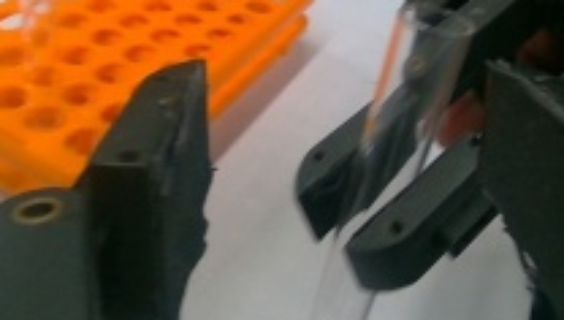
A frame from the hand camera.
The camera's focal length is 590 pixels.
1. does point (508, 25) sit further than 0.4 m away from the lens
no
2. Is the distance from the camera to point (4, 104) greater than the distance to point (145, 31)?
no
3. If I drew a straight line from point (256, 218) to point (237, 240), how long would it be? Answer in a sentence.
From point (256, 218) to point (237, 240) it is 0.018 m.
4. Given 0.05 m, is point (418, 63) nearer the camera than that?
no
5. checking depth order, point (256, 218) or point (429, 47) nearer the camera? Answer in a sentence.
Weighing point (256, 218) against point (429, 47) for camera distance, the nearer is point (429, 47).
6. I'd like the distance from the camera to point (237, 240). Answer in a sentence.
The distance from the camera to point (237, 240) is 0.289 m.
